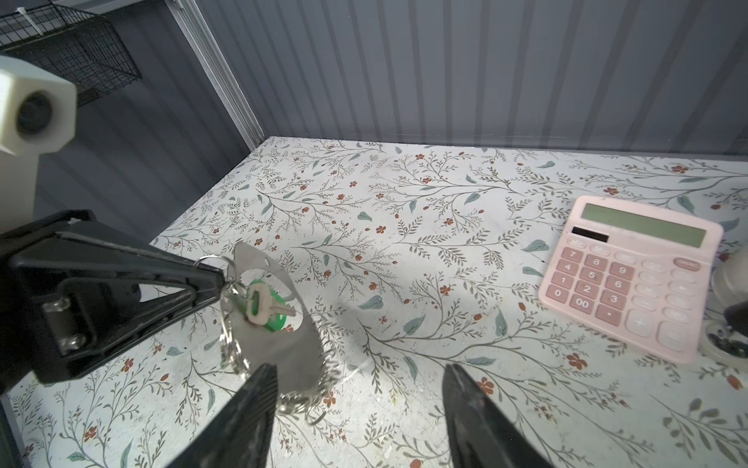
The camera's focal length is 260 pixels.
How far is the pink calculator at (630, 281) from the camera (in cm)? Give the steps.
Actual size: about 14.8 cm
Edges: (613, 337), (654, 206)
Size in pixels = sqrt((654 - 613)^2 + (337 - 206)^2) = 137 px
Depth = focal length * actual size / size in pixels = 260 * 14.8 / 137 = 28.1 cm
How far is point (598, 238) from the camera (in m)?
0.30
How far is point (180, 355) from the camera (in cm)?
37.6
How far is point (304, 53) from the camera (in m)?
0.58
